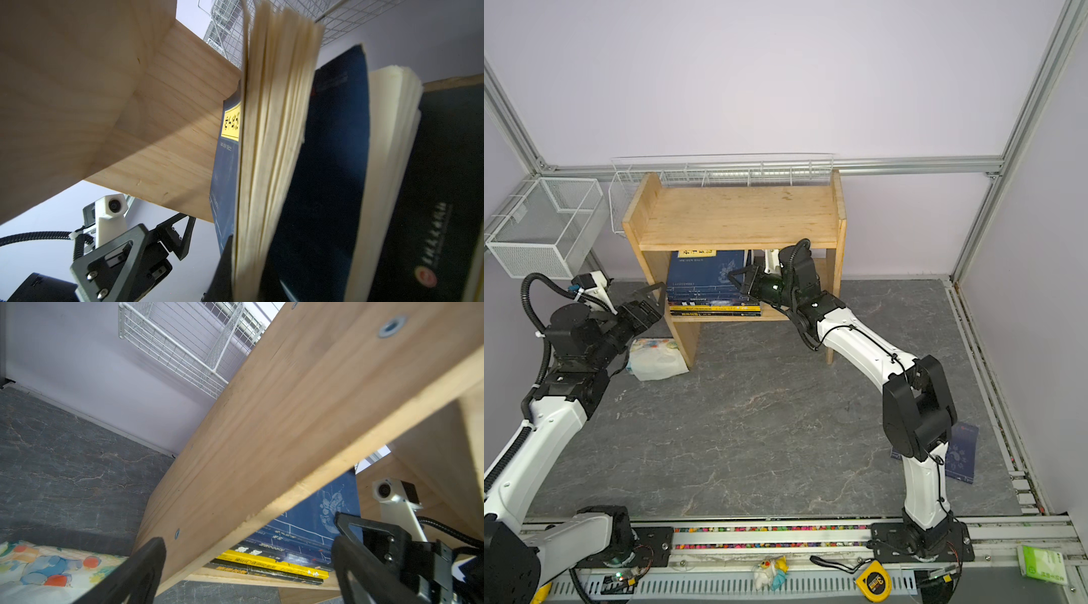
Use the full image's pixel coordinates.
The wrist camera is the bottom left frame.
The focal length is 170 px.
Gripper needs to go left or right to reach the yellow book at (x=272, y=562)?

right

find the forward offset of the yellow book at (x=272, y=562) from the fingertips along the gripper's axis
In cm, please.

approximately 5.8 centimetres

